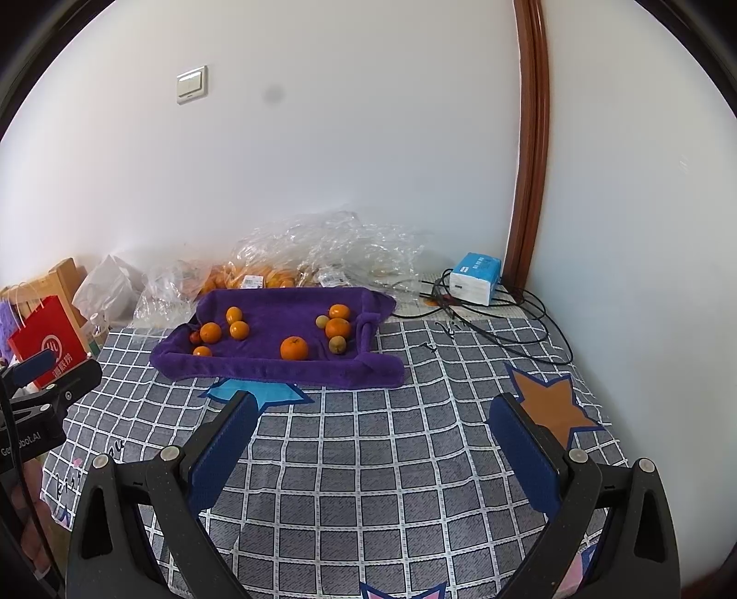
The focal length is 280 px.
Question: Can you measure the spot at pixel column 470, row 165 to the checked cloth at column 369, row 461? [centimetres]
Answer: Around 63cm.

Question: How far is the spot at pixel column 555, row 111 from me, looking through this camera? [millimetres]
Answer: Around 414mm.

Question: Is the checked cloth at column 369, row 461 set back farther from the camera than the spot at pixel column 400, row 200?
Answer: Nope.

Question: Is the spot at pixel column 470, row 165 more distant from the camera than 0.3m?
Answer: Yep.

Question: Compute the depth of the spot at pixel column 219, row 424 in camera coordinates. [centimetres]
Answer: Around 8cm.

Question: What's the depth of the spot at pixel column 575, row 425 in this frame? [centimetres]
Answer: Around 30cm.

